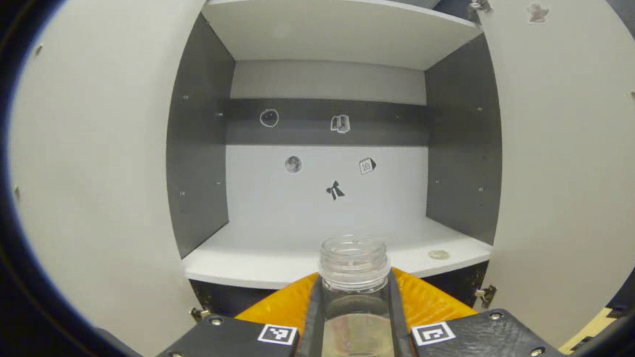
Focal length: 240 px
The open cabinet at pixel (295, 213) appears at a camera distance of 538mm.
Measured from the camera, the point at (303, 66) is 501mm away.
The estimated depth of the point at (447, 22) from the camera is 271mm.
